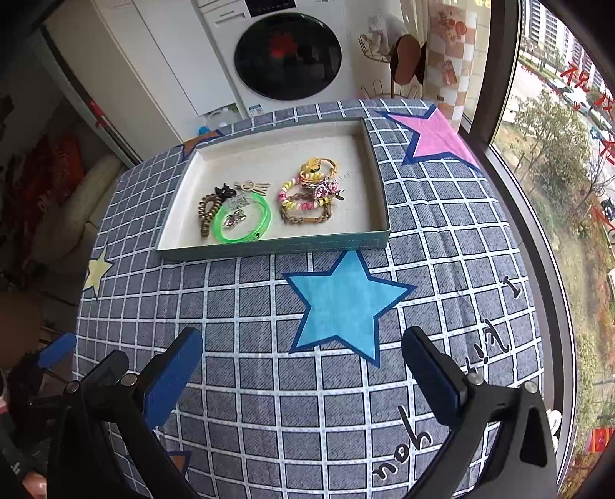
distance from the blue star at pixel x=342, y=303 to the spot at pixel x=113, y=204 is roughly 22 inches
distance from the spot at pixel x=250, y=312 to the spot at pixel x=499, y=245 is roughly 12 inches
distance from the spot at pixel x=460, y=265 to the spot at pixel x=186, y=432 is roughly 14 inches
